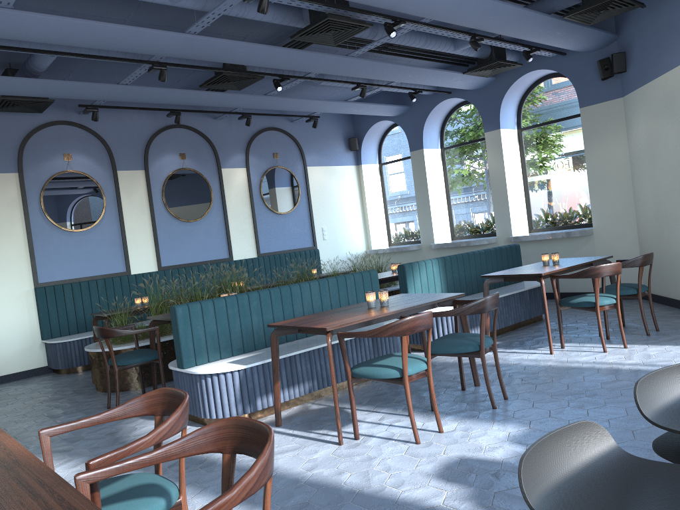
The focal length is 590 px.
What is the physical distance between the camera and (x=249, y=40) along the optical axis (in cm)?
736

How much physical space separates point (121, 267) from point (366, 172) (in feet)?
17.0

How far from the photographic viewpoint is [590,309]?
5.39m

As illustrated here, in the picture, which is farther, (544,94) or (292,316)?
(544,94)

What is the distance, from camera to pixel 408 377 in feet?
11.9

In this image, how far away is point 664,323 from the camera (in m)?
6.16

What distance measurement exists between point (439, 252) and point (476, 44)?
4312 millimetres

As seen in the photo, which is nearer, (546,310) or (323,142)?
(546,310)

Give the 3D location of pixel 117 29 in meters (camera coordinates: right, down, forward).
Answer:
(-2.02, -2.04, 5.34)

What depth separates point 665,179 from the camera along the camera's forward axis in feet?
22.5

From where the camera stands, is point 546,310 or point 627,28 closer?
point 546,310

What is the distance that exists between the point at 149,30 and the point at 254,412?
3.63 meters

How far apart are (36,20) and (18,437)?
3.48 metres

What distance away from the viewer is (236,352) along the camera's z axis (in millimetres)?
4876

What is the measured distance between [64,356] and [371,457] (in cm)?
547

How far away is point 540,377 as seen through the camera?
15.6 ft

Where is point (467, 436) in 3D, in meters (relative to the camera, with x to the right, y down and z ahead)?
(0.79, 1.12, 3.64)

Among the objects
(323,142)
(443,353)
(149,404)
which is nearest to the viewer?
(149,404)

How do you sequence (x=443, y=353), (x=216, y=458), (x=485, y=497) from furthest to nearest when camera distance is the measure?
1. (x=443, y=353)
2. (x=216, y=458)
3. (x=485, y=497)

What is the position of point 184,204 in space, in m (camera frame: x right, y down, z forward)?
(-2.43, -0.79, 9.24)

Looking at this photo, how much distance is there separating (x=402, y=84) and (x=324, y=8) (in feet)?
13.3

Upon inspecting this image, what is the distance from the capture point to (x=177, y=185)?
30.1ft

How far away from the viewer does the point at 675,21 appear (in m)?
6.23
